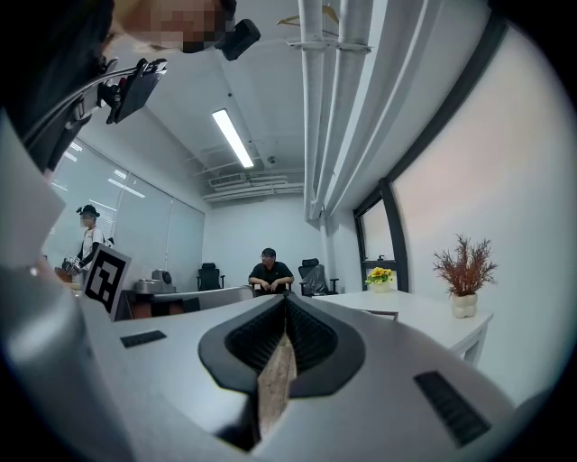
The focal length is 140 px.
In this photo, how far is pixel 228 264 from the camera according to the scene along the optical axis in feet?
10.652

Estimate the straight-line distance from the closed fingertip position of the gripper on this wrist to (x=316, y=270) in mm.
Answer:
2656

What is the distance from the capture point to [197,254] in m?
3.091

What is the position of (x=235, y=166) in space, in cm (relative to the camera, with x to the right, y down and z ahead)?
(-131.1, -158.1, 313.3)

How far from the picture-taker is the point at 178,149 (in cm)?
238.7

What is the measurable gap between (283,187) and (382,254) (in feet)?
8.064

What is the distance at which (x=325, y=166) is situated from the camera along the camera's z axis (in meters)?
1.394

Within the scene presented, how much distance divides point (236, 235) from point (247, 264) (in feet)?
2.613

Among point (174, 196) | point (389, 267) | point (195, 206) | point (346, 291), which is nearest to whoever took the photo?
point (389, 267)

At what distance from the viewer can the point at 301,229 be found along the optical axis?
129.80 inches

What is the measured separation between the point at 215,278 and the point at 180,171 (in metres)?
2.680

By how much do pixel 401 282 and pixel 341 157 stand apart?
1426 millimetres

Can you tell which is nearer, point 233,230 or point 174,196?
point 174,196

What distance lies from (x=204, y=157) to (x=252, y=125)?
147.0 centimetres

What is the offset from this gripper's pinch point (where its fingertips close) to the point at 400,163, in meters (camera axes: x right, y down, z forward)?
(1.011, -0.639, 0.838)

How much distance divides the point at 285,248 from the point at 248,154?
2145mm

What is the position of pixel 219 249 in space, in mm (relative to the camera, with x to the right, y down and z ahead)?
(-1794, 526, 3343)

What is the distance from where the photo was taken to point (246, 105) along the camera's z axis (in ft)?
5.509

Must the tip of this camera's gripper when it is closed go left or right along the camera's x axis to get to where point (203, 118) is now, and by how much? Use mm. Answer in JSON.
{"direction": "left", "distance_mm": 1513}

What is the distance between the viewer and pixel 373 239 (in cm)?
169.2

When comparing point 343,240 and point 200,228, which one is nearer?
point 343,240

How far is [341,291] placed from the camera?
2183 millimetres

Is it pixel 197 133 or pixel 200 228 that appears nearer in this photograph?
pixel 197 133

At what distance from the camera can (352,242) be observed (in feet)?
6.765

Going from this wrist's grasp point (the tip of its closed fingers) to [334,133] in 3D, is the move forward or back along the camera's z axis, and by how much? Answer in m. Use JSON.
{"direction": "forward", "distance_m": 0.855}

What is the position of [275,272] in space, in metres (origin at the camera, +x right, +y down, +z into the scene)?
(-0.190, 0.655, 1.995)

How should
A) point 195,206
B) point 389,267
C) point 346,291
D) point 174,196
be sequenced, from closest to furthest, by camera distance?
point 389,267
point 346,291
point 174,196
point 195,206
